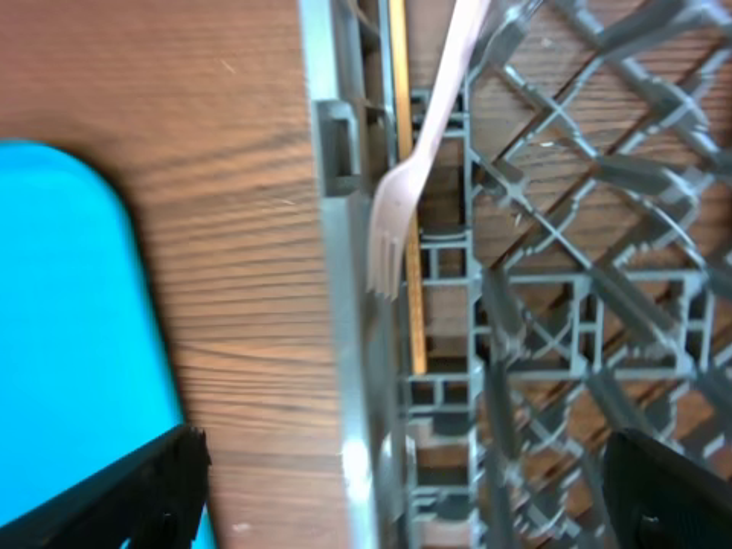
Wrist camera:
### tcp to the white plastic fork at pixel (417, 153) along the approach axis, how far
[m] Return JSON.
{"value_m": 0.122}

